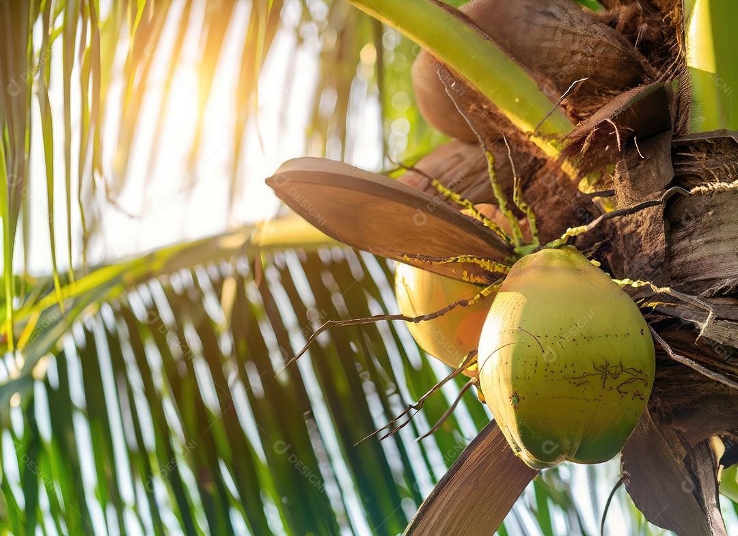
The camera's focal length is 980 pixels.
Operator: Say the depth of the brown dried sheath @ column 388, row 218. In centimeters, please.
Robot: 117.1 cm
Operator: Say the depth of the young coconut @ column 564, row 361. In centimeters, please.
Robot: 101.6 cm
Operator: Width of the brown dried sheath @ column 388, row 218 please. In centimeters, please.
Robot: 8.8 cm
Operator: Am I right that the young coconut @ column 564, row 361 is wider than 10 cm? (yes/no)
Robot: yes
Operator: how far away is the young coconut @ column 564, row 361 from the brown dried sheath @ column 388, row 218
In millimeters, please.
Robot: 284 mm
